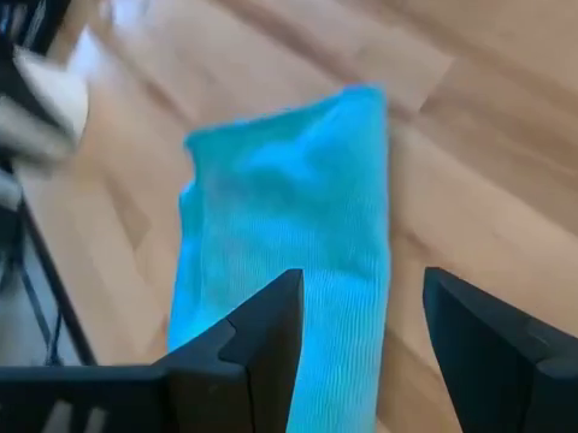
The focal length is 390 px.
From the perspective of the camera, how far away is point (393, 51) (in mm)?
222

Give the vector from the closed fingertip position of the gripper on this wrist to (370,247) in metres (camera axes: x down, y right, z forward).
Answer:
(-0.002, 0.023, 0.102)

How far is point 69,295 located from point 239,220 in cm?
23.7

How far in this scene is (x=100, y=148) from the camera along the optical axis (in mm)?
408

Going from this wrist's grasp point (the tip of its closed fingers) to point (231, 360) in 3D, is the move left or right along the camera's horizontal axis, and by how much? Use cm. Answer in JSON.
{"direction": "left", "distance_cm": 3.0}

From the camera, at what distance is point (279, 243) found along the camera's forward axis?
25.1 centimetres

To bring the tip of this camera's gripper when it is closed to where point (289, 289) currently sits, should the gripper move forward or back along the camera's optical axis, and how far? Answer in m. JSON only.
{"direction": "back", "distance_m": 0.019}

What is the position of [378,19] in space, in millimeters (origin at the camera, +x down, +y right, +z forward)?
(-119, 55, 231)

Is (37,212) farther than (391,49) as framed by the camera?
Yes

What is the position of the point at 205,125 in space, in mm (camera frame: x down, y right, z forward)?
(-72, -65, 315)

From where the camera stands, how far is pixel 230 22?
1.033 feet

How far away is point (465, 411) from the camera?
0.258 feet

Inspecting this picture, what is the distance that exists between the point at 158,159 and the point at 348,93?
189mm

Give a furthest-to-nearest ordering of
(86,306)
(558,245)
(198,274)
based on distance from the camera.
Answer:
(86,306), (198,274), (558,245)

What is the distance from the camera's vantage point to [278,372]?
0.249 ft

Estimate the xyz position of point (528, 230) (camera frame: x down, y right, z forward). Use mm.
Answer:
(6, 109, 167)

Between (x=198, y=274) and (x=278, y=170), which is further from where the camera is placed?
(x=198, y=274)

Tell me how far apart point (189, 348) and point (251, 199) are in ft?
0.68

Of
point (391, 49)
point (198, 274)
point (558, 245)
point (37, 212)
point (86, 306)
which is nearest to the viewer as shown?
point (558, 245)

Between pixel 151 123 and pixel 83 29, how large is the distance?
0.20 meters

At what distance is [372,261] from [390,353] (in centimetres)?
4.9

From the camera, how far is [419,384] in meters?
0.19

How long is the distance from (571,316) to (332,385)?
4.85 inches

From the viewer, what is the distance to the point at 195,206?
0.30 meters

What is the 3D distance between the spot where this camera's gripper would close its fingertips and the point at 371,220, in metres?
0.11

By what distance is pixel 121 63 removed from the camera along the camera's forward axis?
409mm

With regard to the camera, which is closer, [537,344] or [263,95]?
[537,344]
